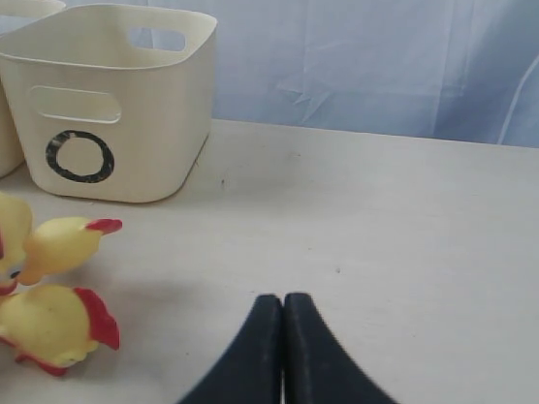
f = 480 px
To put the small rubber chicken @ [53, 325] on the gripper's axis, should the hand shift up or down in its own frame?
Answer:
down
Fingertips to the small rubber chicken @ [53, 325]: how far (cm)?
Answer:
22.9 centimetres
